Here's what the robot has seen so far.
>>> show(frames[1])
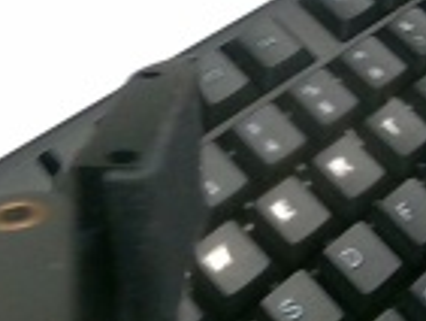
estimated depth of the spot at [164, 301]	9 cm
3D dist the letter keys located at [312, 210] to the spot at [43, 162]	7 cm
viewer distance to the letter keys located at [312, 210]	15 cm
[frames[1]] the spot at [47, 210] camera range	8 cm
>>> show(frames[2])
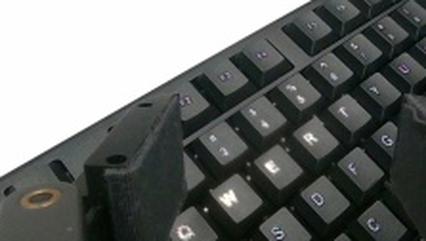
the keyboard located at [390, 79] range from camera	17 cm
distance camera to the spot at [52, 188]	8 cm
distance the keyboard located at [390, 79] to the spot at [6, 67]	16 cm
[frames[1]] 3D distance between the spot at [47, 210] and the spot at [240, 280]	7 cm
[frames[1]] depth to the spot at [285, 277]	15 cm
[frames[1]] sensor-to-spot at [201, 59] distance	17 cm
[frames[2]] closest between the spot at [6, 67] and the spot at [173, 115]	the spot at [173, 115]
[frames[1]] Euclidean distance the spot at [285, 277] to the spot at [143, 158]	7 cm
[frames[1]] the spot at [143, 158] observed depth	8 cm
